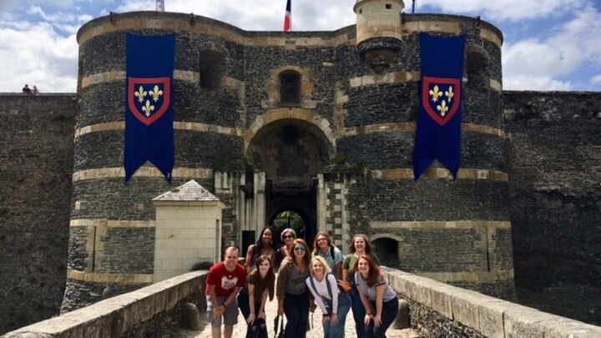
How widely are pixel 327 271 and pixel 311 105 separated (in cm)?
1378

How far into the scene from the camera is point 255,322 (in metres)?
5.79

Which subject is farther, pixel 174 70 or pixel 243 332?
pixel 174 70

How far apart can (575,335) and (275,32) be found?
662 inches

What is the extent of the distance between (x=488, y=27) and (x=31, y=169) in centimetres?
1832

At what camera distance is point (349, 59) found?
18438 millimetres

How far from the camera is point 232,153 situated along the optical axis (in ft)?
59.2

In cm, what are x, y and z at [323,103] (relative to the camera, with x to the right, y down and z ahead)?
(83, -237, 1892)

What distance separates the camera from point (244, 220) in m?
17.2

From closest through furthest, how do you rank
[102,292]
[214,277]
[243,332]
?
[214,277]
[243,332]
[102,292]

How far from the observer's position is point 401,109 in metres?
17.3

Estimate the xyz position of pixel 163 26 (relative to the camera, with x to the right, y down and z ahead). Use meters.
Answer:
(-4.56, -4.75, 17.47)

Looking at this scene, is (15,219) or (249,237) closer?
(249,237)

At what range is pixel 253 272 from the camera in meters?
5.85

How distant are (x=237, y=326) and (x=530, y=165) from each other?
17.1m

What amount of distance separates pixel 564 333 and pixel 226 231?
13806 millimetres

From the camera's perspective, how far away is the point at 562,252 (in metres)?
21.6

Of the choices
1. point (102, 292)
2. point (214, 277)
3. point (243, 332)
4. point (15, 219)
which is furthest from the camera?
point (15, 219)

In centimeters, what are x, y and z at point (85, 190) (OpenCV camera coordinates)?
(-709, 72, 1733)

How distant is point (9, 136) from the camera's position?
21.1 metres

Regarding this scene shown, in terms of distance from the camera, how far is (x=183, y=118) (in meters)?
17.3

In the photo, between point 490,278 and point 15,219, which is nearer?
point 490,278

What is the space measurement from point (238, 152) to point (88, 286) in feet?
21.3
